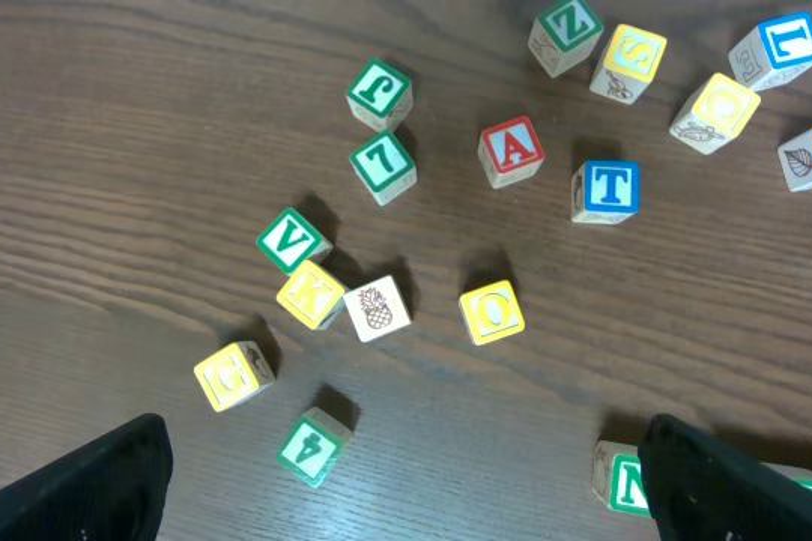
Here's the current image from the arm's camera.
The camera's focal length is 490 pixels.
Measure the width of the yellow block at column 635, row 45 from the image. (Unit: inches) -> 1.2
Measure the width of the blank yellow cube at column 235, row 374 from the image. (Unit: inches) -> 1.5
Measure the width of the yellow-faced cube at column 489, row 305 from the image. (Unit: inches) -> 1.2
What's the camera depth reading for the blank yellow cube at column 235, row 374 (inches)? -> 11.0
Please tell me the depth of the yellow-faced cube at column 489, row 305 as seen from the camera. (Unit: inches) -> 10.8
